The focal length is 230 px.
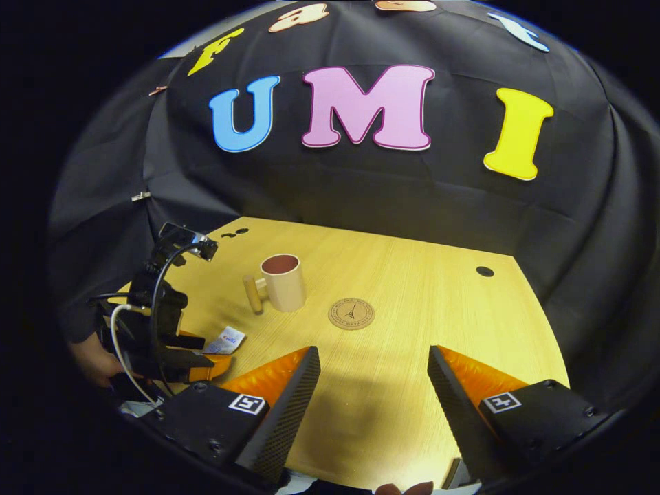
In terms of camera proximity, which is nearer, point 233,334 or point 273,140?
point 233,334

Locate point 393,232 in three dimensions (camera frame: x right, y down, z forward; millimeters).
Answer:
(207, -59, 702)

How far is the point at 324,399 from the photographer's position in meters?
0.24

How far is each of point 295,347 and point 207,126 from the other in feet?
2.96

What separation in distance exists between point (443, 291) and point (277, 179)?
2.134ft

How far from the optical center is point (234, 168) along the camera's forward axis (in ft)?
2.48

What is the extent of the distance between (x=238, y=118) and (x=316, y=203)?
46.6 cm

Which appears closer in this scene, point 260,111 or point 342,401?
point 342,401

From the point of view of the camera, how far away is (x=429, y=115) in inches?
16.83

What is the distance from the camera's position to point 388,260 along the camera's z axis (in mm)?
571

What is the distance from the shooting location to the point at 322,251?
0.63m

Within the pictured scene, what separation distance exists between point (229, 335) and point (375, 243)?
0.49 m

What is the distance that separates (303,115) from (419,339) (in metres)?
0.70

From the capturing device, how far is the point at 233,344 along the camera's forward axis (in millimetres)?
332

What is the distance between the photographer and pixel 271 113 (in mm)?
562

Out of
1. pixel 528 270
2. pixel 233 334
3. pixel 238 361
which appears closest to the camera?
pixel 238 361

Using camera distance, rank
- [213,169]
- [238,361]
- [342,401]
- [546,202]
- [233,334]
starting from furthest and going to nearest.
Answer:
[213,169], [546,202], [233,334], [238,361], [342,401]

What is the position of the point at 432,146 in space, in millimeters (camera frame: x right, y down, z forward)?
(256, -309, 480)

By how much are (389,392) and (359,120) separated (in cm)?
67.6

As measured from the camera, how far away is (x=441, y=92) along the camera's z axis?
1.219 ft

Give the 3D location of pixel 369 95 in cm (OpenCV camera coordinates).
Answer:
(8.2, -45.9, 44.7)

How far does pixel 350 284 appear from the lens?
1.598 ft
